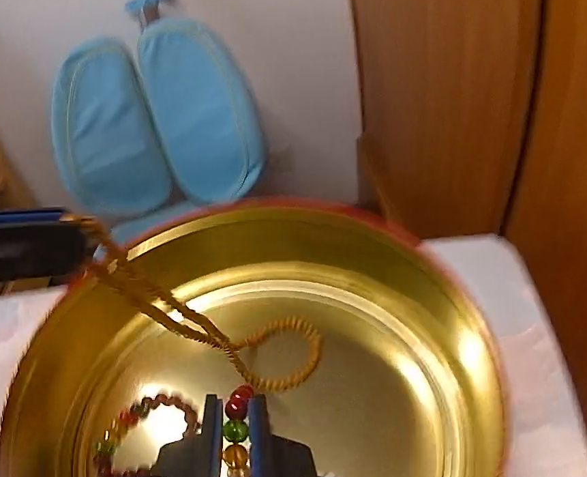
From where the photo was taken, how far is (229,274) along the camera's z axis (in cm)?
30.9

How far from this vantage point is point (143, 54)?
28.17 inches

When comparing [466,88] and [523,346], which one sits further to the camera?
[466,88]

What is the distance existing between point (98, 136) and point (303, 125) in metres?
0.60

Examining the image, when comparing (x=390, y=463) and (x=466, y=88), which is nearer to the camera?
(x=390, y=463)

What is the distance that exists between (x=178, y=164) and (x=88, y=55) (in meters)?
0.30

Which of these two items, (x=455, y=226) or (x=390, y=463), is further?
(x=455, y=226)

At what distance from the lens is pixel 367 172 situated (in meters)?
1.12

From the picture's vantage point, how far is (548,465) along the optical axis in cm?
19.7

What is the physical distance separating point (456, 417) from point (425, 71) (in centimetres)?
50.6

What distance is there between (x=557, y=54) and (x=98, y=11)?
100.7 cm

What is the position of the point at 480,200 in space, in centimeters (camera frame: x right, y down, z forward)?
(22.4, -5.1, 46.6)

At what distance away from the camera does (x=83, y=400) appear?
0.25m

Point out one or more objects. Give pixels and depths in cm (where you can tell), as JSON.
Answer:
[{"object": "tin", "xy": [459, 326], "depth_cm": 20.9}, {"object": "gold cord necklace", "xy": [282, 357]}]

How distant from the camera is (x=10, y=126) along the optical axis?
3.400 ft

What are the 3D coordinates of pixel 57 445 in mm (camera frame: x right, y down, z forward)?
(-155, 134, 219)

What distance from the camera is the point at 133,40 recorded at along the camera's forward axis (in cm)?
93.1

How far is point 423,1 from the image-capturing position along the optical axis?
48.3 centimetres
